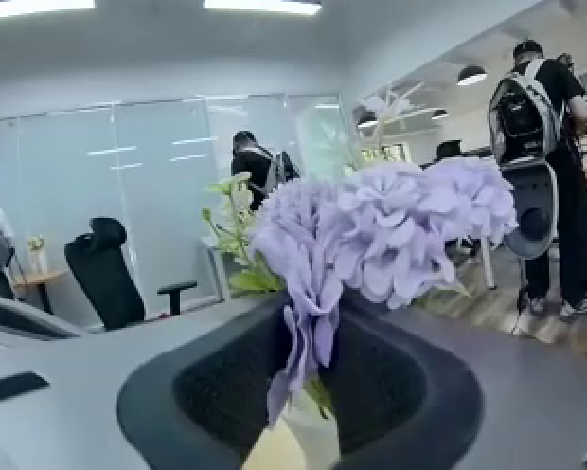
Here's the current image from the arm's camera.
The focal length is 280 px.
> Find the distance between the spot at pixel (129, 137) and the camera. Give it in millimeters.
3096 millimeters
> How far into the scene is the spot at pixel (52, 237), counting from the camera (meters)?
2.83 meters
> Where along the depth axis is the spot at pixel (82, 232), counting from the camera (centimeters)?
297 centimeters
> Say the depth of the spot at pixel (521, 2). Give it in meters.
1.71 meters
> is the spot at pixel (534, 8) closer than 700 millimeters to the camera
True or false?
false
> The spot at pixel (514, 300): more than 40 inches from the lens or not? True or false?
true
